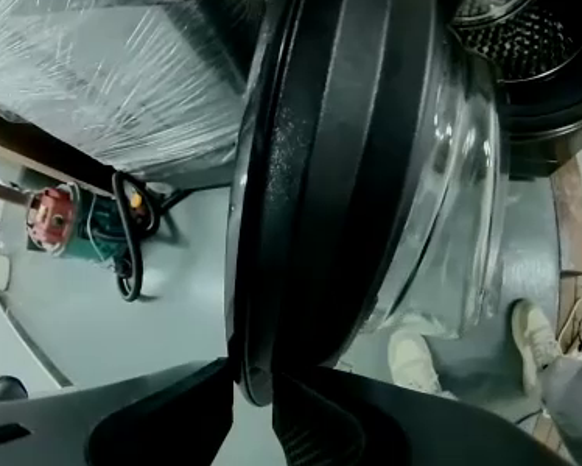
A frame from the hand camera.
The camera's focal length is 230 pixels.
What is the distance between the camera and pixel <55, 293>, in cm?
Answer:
109.1
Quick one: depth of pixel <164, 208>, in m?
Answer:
0.935
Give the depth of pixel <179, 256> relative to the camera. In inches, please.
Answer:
34.3
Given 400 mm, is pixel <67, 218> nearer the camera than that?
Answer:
No
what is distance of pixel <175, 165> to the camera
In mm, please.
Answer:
697
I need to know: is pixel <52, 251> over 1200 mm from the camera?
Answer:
No
